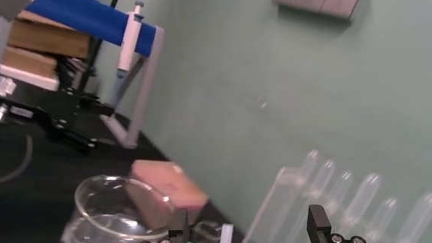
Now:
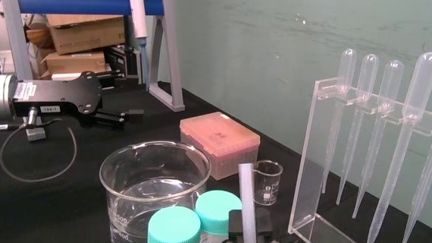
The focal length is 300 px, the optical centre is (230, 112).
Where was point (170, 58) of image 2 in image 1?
[139, 97]
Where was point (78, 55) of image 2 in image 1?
[28, 53]
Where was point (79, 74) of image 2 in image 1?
[20, 71]
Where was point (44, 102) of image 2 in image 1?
[19, 104]
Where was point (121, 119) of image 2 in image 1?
[91, 144]
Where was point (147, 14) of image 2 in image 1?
[135, 51]
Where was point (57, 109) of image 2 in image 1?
[29, 115]
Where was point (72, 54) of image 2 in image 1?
[21, 49]
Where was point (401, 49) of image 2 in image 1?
[336, 156]
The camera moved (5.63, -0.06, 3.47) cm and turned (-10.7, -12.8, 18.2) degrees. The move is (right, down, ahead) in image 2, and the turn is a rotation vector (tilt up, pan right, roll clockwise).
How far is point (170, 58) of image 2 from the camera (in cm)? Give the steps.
In image 1: (139, 97)
Lens distortion: small
Corrected for the turn = (139, 97) rotated by (10.7, 12.8, -18.2) degrees = (198, 61)
Disparity in x = 198 - 170 = 28 px
Pixels from centre = 198 - 230 = -32 px
Depth = (focal length × move right - pixels from centre × move ahead) / disparity = (300 × 5.63 - (-32) × 3.47) / 28 = (1689 - (-111.04)) / 28 = 1800.04 / 28 = 64.3 cm
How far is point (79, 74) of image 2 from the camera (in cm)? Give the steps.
In image 1: (20, 71)
Lens distortion: small
Corrected for the turn = (20, 71) rotated by (10.7, 12.8, -18.2) degrees = (93, 74)
Disparity in x = 93 - 79 = 14 px
Pixels from centre = 93 - 230 = -137 px
Depth = (focal length × move right - pixels from centre × move ahead) / disparity = (300 × 5.63 - (-137) × 3.47) / 14 = (1689 - (-475.39)) / 14 = 2164.39 / 14 = 154.6 cm
